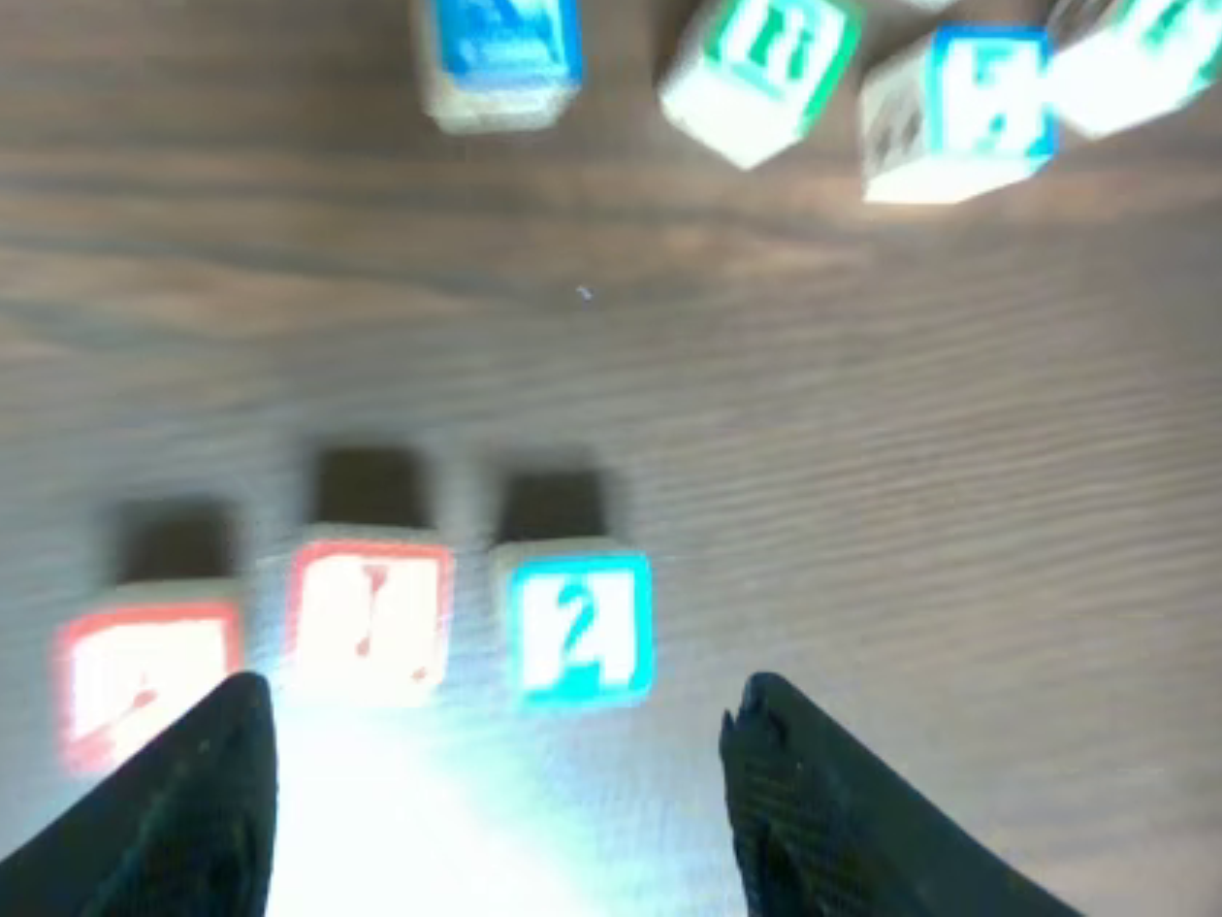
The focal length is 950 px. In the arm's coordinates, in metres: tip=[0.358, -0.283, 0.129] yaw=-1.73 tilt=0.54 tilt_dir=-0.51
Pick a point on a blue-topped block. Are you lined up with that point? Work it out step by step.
Blue-topped block: pixel (583, 644)
Going straight down, the gripper lands at: (392, 583)
Gap right in the picture ≈ 0.041 m
Gap up in the picture ≈ -0.014 m
Picture right, in the arm's axes = (cos(yaw), sin(yaw)) = (cos(-1.73), sin(-1.73)) = (-0.159, -0.987)
Picture up, in the arm's axes = (-sin(yaw), cos(yaw)) = (0.987, -0.159)
Move = gap right × picture right + gap up × picture up = 0.041 × (-0.159, -0.987) + (-0.014) × (0.987, -0.159) = (-0.020, -0.038) m
Goal = tip + move = (0.358, -0.283) + (-0.020, -0.038) = (0.338, -0.321) m
Length of the move = √((-0.020)² + (-0.038)²) = 0.043 m
Lined up (within 0.02 m)? 0.043 ≥ 0.02, so no
